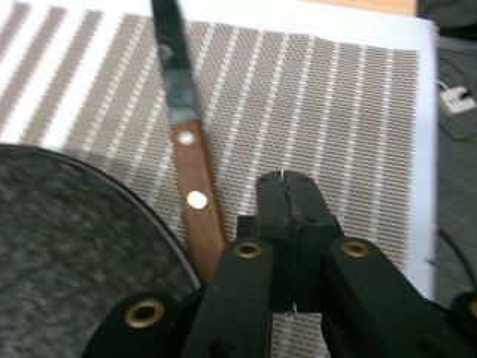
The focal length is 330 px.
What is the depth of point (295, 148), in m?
0.140
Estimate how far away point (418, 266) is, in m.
0.120
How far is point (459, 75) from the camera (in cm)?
90.9
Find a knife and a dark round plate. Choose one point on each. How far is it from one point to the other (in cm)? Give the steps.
Knife: at (200, 206), depth: about 12.3 cm
Dark round plate: at (55, 243), depth: about 11.5 cm
Offset in the image plane: about 5.2 cm
Depth offset = 12.3 - 11.5 = 0.8 cm
Total distance = sqrt(offset in the image plane^2 + depth offset^2) = sqrt(5.2^2 + 0.8^2) = 5.3 cm
